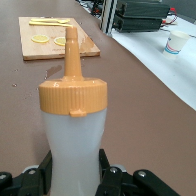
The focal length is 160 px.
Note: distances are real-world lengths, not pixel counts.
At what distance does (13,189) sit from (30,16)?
2.545 ft

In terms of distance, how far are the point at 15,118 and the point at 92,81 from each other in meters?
0.238

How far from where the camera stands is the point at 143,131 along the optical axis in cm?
32.3

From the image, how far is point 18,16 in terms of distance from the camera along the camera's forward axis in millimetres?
678

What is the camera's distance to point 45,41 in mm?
506

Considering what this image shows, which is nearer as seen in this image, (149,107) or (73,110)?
(73,110)

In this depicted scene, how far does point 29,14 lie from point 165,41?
650 millimetres

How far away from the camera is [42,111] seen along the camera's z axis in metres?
0.119

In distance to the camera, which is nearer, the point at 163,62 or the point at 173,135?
the point at 173,135

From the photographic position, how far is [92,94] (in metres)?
0.112

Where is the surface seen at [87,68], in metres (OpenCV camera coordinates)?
(-0.031, -0.086, 0.460)

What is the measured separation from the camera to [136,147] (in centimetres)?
29.3

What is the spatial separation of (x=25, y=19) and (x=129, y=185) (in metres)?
0.719

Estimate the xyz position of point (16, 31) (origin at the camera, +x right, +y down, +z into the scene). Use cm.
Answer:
(-30.1, -24.7, 56.5)

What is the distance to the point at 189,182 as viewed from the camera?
0.858 ft

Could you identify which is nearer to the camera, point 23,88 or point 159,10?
point 23,88

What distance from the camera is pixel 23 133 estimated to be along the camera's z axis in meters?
0.272
